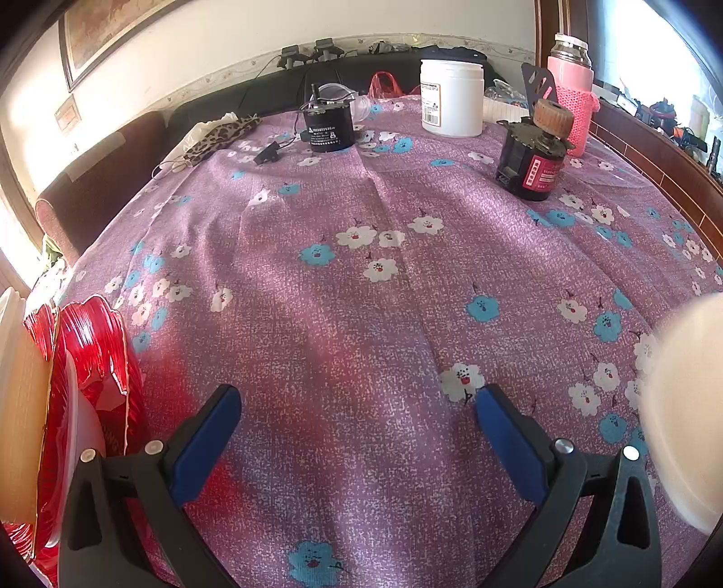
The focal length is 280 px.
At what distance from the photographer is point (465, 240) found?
0.563ft

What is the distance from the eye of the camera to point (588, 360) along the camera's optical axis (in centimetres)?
11.0

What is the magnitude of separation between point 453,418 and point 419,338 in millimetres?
42

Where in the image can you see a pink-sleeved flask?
(571, 90)

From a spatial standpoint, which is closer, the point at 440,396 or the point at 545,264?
the point at 440,396

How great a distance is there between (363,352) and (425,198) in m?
0.138

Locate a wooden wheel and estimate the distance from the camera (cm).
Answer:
(553, 118), 13.4 cm

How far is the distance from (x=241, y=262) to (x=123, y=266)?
16.6 centimetres

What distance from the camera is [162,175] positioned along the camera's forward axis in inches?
14.64

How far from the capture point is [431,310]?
142mm

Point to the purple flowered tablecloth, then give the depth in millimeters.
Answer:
(361, 294), 153 millimeters

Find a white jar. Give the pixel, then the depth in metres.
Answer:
(452, 97), 0.255 metres

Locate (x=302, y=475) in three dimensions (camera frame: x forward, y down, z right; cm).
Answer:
(9.6, 6.9, -2.3)

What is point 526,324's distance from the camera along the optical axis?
129mm

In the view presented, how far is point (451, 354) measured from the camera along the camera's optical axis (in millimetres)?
125

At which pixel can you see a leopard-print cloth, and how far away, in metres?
(221,135), 0.393 metres

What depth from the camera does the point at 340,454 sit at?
10.1cm

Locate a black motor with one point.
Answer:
[327,124]

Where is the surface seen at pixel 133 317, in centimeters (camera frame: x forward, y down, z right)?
(16.6, 1.0, -17.8)

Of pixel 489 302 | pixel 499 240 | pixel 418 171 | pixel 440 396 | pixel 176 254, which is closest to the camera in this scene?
pixel 440 396

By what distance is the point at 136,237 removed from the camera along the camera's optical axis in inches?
9.47

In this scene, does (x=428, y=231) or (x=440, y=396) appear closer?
(x=440, y=396)

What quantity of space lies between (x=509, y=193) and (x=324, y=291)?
0.168m
